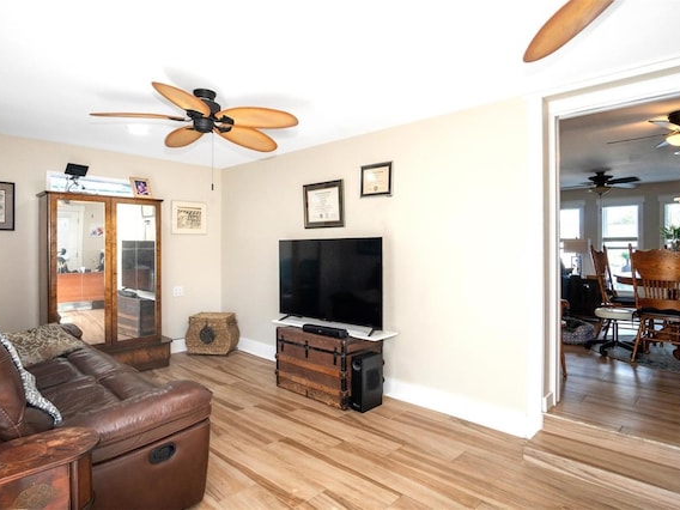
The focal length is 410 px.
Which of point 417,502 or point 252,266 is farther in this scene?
point 252,266

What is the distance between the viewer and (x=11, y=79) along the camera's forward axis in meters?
2.58

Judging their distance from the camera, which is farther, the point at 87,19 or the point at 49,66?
the point at 49,66

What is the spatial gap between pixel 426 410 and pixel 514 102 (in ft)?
7.93

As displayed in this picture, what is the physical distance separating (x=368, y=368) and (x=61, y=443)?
2259 mm

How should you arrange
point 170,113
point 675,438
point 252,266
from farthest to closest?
point 252,266, point 170,113, point 675,438

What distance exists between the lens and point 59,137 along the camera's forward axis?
3908 mm

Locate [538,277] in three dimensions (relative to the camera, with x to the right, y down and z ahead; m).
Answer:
(1.33, 0.15, 2.75)

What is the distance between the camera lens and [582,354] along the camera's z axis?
4340 millimetres

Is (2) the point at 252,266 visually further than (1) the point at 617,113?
Yes

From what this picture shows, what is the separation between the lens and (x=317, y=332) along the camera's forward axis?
3.49 m

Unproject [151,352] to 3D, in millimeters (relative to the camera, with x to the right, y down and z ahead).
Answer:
(-2020, 1045, 4310)

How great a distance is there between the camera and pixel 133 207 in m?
4.26

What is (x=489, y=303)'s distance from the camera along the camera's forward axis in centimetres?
300

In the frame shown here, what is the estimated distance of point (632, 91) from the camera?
8.33ft

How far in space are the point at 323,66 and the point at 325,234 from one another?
6.31 ft

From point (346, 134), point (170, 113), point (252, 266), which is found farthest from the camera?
point (252, 266)

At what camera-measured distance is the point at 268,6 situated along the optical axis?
1843 millimetres

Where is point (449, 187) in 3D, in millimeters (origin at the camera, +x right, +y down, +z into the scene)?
(860, -532, 3203)

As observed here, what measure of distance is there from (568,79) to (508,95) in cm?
37

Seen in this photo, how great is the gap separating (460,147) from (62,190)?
12.9 ft

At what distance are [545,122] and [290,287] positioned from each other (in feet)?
8.58

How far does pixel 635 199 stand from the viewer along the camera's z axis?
25.8 ft
